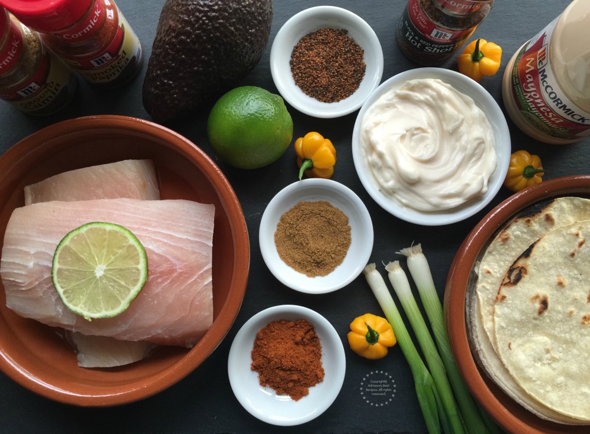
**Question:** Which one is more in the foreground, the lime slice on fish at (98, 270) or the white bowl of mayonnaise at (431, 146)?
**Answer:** The lime slice on fish.

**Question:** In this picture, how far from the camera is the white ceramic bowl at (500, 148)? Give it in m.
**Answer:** 0.436 metres.

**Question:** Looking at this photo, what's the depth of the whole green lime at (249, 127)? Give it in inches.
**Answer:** 15.8 inches.

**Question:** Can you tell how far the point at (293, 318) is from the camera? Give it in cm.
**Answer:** 43.3 centimetres.

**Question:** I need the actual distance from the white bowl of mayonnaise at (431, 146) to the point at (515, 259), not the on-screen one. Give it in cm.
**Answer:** 9.7 centimetres.

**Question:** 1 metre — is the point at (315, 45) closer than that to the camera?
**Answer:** Yes.

